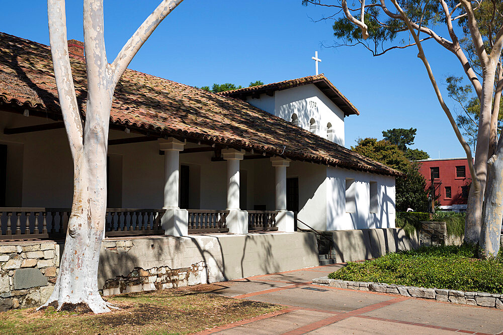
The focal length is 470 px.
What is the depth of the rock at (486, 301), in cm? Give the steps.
Endpoints: (475, 300), (495, 302)
True size ≈ 36.6 cm
Size in pixels = √((495 − 475)² + (302 − 300)²) = 20 px
Depth = focal length × true size ÷ size in pixels = 470 × 36.6 ÷ 20 = 860.1 cm
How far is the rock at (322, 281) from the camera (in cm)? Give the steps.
Endpoints: (312, 279), (329, 281)
True size ≈ 41.2 cm
Size in pixels = √((329 − 312)² + (281 − 279)²) = 17 px
Depth = focal length × true size ÷ size in pixels = 470 × 41.2 ÷ 17 = 1139.1 cm
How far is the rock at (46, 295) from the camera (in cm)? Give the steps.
Endpoints: (46, 285), (44, 303)
True size ≈ 31.3 cm
Size in pixels = √((46 − 44)² + (303 − 285)²) = 18 px
Depth = focal length × true size ÷ size in pixels = 470 × 31.3 ÷ 18 = 817.3 cm
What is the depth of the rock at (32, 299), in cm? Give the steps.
Endpoints: (22, 302), (40, 302)
True size ≈ 31.1 cm
Size in pixels = 40 − 22 = 18 px
Depth = focal length × true size ÷ size in pixels = 470 × 31.1 ÷ 18 = 812.1 cm
